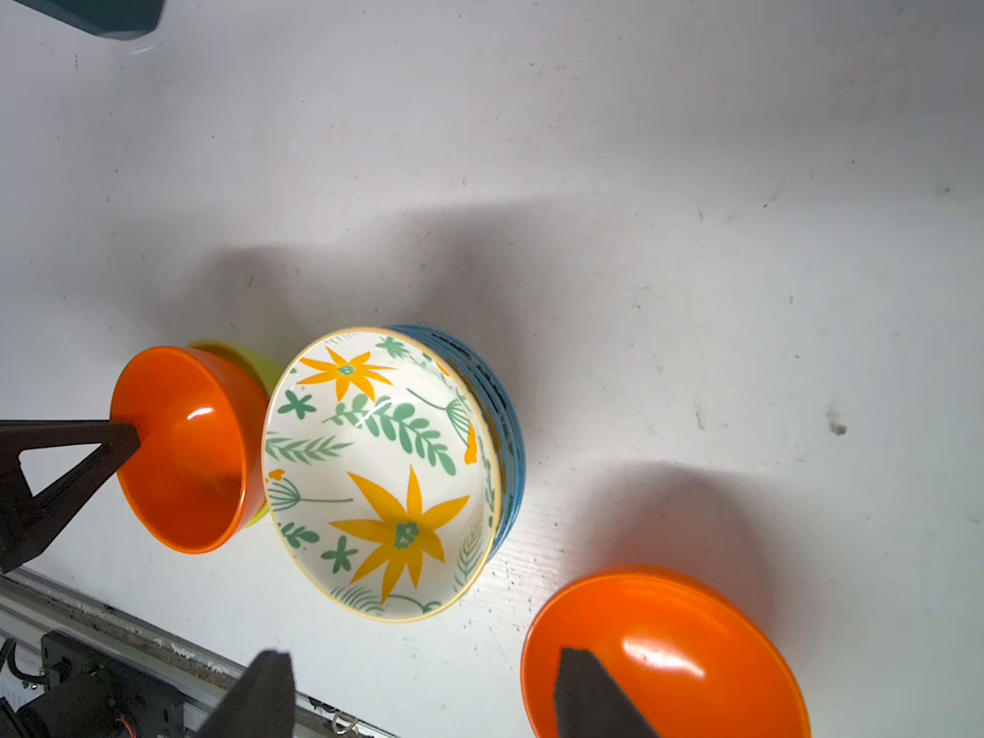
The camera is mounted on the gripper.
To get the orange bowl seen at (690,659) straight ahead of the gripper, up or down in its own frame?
For pointing at the orange bowl seen at (690,659), the required vertical shift in gripper coordinates is down.
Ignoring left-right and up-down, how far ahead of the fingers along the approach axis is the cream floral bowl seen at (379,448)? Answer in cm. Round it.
About 17 cm along the axis.
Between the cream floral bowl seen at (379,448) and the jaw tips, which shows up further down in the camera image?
The jaw tips are further down in the camera image.
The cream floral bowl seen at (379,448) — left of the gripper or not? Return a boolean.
true
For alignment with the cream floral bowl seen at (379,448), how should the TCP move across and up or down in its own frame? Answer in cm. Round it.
Shift 2 cm to the left and 6 cm down.
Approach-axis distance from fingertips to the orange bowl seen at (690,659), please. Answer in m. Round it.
0.10 m.
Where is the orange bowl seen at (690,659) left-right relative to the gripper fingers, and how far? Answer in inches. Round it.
Looks like 5 in to the right.
